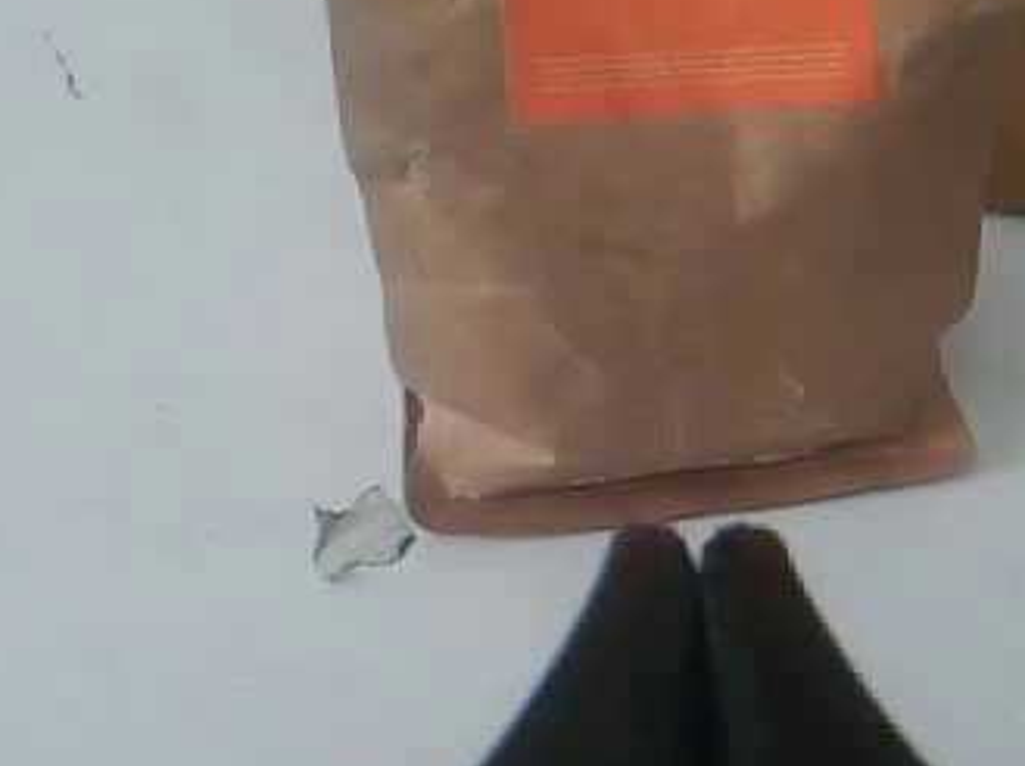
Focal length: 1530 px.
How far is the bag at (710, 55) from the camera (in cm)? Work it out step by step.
Actual span ~ 12.3 cm
Edges: (341, 99), (1016, 20)
Apparent span = sqrt((1016 - 341)**2 + (99 - 20)**2) = 680 px
Depth = focal length * actual span / apparent span = 1530 * 12.3 / 680 = 27.7 cm
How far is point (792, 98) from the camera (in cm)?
27.8
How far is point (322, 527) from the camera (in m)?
0.325
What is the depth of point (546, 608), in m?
0.309
